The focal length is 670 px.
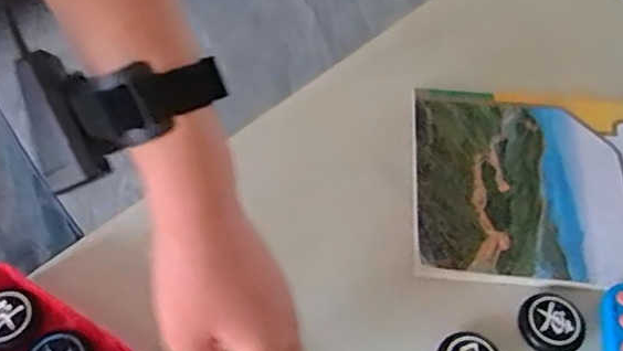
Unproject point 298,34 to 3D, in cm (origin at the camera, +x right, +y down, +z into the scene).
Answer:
(-2.5, -27.9, 133.4)

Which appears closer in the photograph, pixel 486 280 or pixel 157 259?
pixel 157 259

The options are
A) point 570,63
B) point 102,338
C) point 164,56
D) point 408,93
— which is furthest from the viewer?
point 570,63

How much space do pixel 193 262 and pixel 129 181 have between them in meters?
0.770

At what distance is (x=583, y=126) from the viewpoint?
1.848 ft

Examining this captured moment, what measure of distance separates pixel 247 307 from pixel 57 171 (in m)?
0.118

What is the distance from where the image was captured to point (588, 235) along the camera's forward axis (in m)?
0.496

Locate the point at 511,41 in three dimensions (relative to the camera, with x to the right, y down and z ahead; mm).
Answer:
(228, -153, 755)

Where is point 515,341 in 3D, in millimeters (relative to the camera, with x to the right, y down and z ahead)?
(138, 113, 453)

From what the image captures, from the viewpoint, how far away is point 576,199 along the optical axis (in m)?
0.516

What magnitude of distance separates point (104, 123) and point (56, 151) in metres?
0.030

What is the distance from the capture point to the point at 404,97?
590 millimetres

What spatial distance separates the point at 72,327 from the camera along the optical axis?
0.452 meters

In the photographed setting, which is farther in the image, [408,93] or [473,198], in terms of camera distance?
[408,93]

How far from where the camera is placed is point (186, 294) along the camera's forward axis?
33.6 cm

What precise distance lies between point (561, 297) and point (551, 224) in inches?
2.48

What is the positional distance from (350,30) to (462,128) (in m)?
0.798

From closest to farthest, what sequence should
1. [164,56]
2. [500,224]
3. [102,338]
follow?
[164,56], [102,338], [500,224]

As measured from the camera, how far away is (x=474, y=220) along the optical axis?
508mm

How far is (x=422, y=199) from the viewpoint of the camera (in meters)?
0.513

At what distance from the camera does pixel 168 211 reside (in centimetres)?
33.5

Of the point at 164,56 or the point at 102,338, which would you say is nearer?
the point at 164,56

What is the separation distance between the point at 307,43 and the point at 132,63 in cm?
103.1
